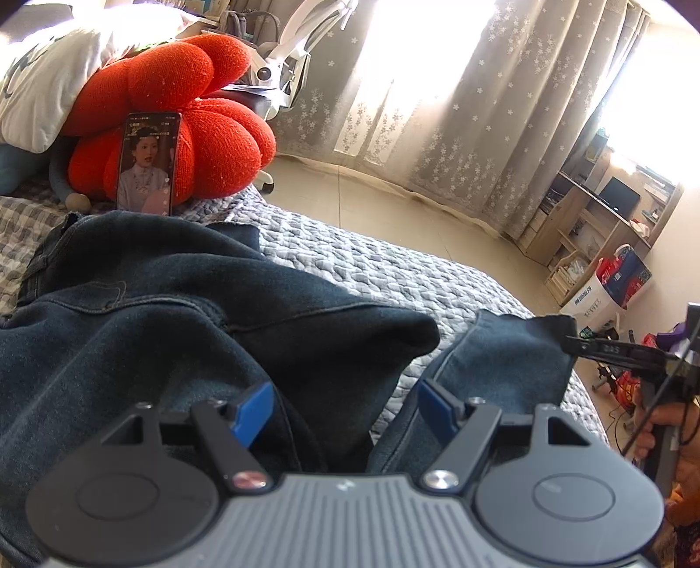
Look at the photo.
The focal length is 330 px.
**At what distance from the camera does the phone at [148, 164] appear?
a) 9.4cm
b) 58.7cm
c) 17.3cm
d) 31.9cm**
d

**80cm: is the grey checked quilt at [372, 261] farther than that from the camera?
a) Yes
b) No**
b

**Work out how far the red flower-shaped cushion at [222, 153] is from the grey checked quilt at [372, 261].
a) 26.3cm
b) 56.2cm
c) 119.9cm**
a

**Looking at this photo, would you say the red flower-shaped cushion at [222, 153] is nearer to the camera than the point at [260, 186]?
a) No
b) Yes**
b

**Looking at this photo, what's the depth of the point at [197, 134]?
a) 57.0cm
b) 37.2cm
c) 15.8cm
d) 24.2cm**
b

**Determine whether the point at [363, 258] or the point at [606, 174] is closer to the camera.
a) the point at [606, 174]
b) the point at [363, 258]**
b

